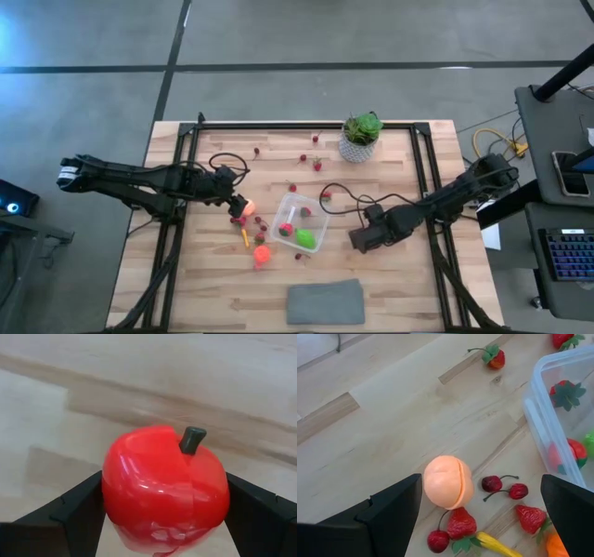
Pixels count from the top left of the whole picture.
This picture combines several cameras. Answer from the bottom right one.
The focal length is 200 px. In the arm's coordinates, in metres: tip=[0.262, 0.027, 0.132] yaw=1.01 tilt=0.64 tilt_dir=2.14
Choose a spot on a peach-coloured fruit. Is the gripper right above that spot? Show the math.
Peach-coloured fruit: pixel (447, 481)
Going straight down, the gripper lands at: (447, 487)
Gap right in the image: about 0.000 m
Gap up in the image: about 0.005 m
Image right, in the arm's axes = (cos(yaw), sin(yaw)) = (cos(1.01), sin(1.01)) = (0.532, 0.847)
Image up, in the arm's axes = (-sin(yaw), cos(yaw)) = (-0.847, 0.532)
Move = gap right * image right + gap up * image up = 0.000 * (0.532, 0.847) + 0.005 * (-0.847, 0.532) = (-0.004, 0.003) m
New position = tip + move = (0.262, 0.027) + (-0.004, 0.003) = (0.258, 0.030) m
Length of the move = sqrt((-0.004)^2 + 0.003^2) = 0.005 m
Lined up (within 0.02 m)? 0.005 < 0.02, so yes
